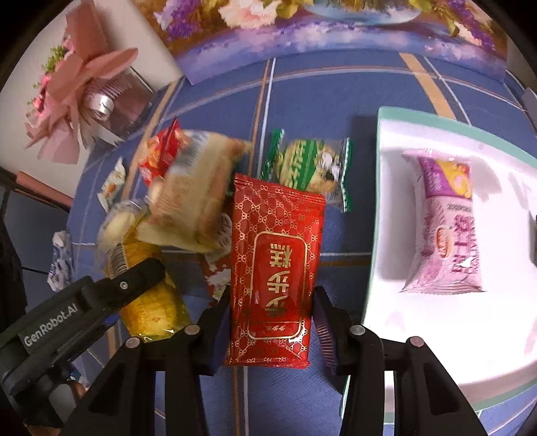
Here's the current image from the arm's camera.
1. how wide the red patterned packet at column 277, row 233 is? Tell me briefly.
Just about 1.8 in.
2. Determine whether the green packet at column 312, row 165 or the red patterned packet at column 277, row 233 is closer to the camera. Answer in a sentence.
The red patterned packet is closest.
